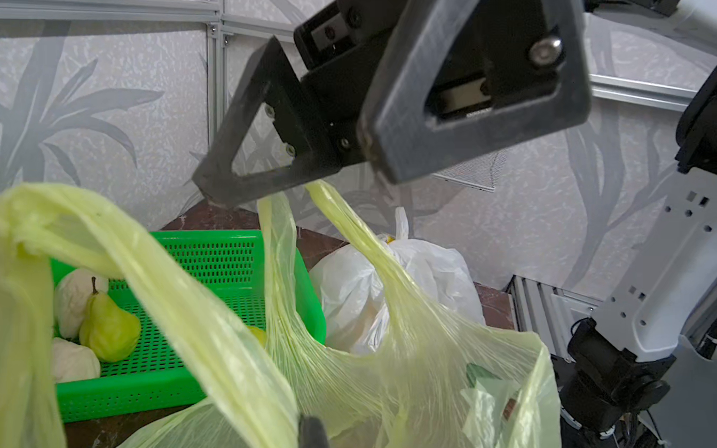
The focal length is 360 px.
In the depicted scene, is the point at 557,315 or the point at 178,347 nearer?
the point at 178,347

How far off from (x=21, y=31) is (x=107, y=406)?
44.3 centimetres

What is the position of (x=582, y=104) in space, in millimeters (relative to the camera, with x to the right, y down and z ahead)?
(62, -32, 115)

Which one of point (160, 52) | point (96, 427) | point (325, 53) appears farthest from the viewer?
point (160, 52)

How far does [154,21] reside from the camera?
59.4 cm

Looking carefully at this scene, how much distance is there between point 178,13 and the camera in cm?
60.5

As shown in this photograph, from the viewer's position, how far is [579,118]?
115 millimetres

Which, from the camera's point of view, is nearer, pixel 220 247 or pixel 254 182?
pixel 254 182

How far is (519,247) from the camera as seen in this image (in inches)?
32.02

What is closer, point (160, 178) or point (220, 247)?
point (220, 247)

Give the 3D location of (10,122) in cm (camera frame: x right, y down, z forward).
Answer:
(-45.4, -12.5, 40.3)

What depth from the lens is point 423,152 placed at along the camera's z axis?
0.085m

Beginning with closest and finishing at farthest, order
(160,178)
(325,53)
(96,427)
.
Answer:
(325,53), (96,427), (160,178)

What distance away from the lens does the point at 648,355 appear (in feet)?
1.475

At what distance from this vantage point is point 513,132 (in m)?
0.104

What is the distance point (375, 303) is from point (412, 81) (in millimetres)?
409

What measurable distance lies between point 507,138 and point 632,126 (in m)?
0.725

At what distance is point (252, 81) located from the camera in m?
0.150

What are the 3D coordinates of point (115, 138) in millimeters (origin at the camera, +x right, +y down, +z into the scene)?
(-426, -141, 571)

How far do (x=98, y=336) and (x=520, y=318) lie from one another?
0.705 m

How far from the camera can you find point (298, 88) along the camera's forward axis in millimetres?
170

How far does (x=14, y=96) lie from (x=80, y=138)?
0.356 feet

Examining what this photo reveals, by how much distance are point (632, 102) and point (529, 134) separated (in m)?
0.685
